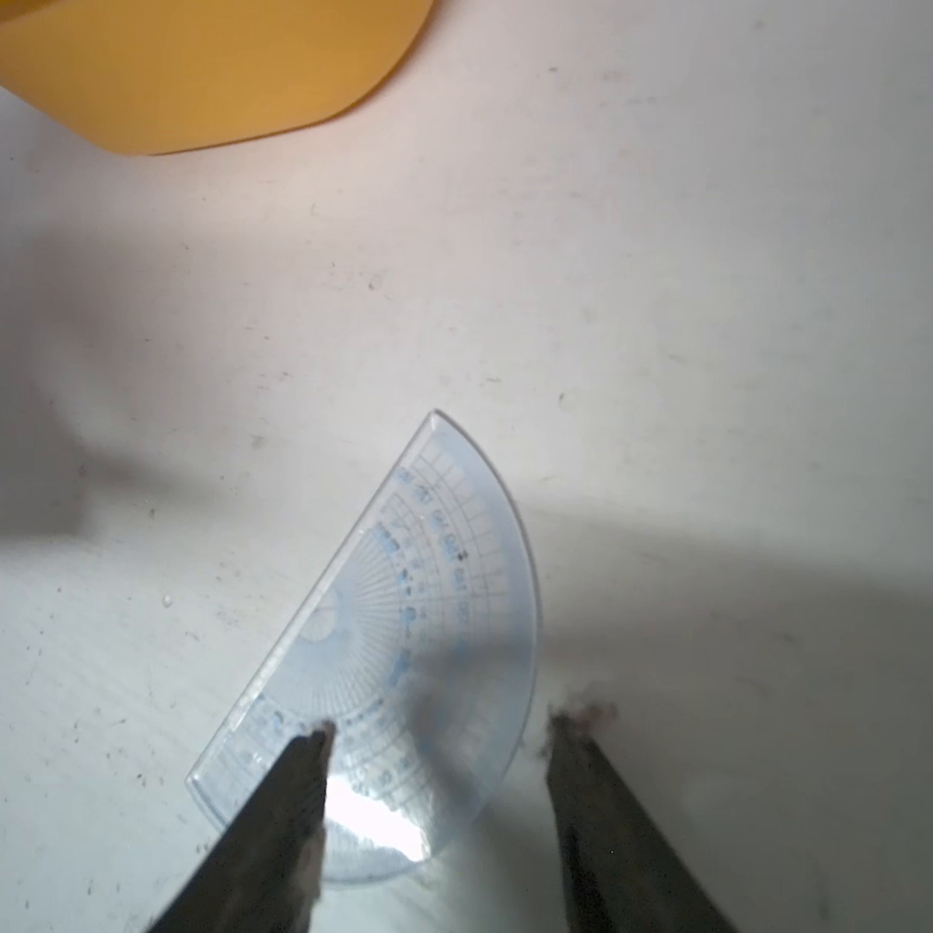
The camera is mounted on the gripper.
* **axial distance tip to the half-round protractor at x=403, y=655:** 0.023 m
